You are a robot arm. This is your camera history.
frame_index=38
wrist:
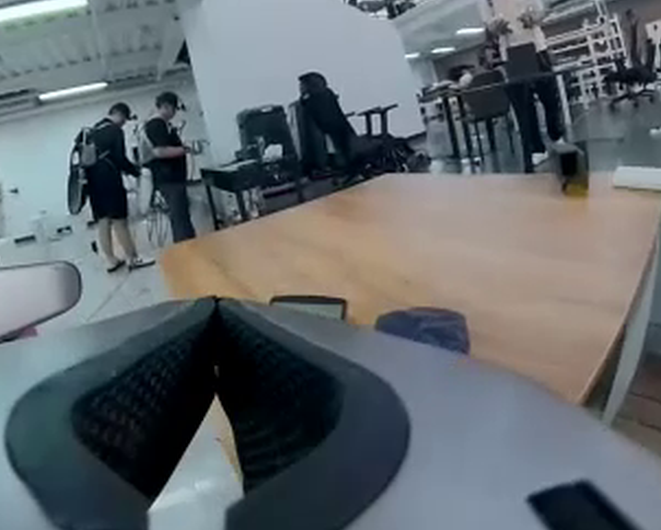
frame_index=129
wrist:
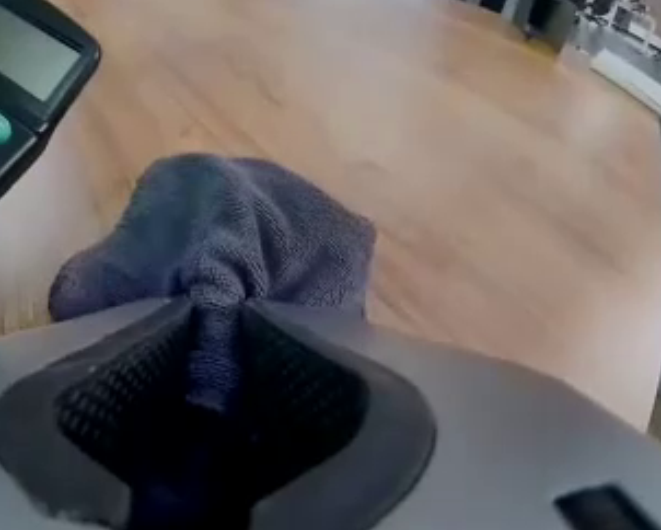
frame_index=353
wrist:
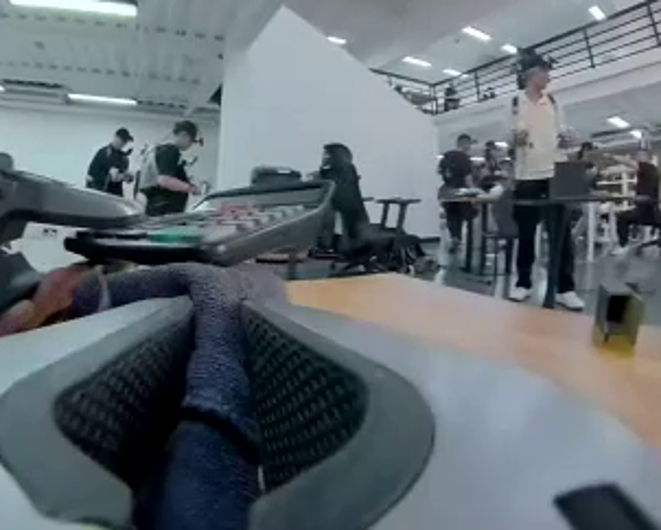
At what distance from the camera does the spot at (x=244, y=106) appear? 3244 mm
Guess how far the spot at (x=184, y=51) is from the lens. 3078 mm
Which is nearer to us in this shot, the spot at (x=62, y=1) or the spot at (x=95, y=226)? The spot at (x=95, y=226)
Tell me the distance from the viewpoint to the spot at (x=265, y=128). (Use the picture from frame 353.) 3464 mm
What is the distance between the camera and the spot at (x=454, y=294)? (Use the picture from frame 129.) 164 mm
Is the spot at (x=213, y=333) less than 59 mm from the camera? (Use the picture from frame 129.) No
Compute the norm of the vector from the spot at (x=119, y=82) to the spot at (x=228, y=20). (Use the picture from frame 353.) 2193 mm
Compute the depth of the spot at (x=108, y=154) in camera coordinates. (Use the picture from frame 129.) 154 mm
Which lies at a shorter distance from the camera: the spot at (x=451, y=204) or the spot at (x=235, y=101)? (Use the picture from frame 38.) The spot at (x=451, y=204)
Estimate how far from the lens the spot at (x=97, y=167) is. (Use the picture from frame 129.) 148 mm
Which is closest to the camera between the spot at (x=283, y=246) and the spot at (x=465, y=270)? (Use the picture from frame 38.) The spot at (x=465, y=270)
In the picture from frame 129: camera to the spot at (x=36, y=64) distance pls 69 mm
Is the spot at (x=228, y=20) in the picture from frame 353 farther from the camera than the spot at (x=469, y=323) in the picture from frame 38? Yes
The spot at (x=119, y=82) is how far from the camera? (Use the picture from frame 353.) 3545 mm
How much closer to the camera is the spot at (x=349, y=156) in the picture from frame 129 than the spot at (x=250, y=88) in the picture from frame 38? 3174 mm
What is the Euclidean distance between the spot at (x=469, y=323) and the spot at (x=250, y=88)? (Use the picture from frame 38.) 3724 mm
